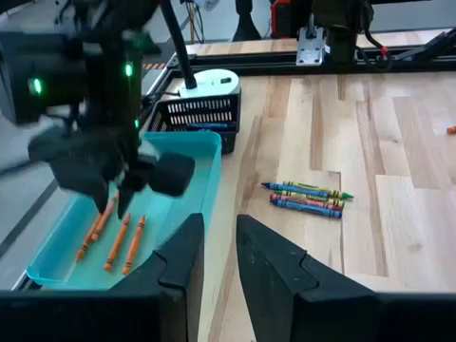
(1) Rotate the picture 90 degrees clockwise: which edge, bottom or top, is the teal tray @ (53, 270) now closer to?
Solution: top
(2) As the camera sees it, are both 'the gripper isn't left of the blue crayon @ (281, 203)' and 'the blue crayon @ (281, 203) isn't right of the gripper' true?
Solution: no
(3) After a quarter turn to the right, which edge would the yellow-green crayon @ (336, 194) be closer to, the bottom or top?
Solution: bottom
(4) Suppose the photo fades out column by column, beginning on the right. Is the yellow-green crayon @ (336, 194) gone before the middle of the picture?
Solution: yes
